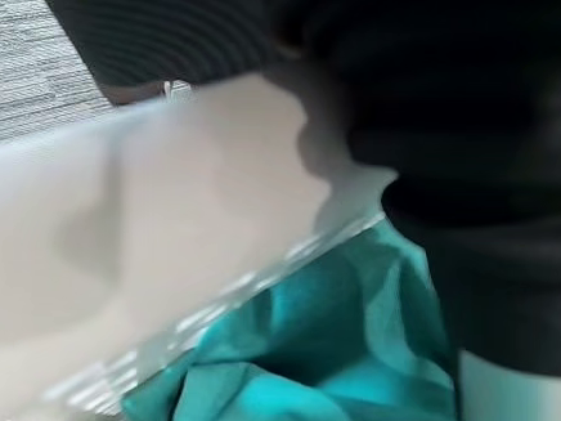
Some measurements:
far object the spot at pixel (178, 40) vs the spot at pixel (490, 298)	spot at pixel (178, 40)
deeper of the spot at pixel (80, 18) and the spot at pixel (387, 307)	spot at pixel (387, 307)
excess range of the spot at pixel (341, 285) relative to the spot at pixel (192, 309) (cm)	6.1
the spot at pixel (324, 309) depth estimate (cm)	12.4
